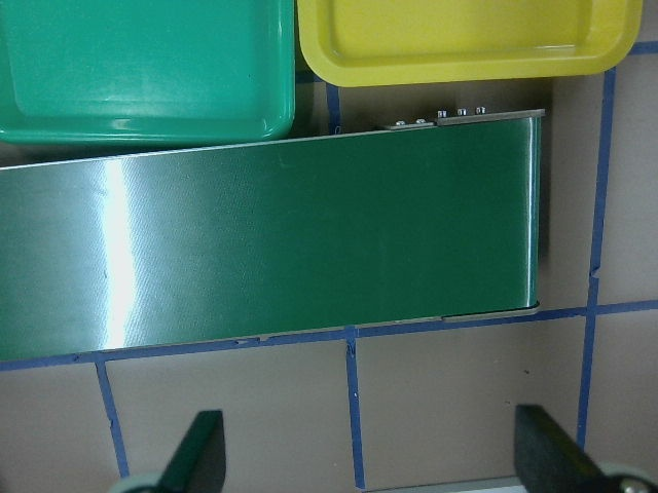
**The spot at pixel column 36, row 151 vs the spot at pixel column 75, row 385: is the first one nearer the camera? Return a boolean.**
true

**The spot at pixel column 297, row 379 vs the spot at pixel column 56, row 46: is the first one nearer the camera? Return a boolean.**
false

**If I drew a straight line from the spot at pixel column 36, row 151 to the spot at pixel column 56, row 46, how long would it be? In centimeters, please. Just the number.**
8.8

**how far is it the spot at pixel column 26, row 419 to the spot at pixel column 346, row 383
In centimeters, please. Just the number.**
32.4

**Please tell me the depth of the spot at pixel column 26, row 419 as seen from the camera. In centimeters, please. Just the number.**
47.7

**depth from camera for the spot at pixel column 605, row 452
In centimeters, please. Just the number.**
51.6

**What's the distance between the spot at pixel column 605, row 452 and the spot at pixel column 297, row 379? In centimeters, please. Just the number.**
34.6

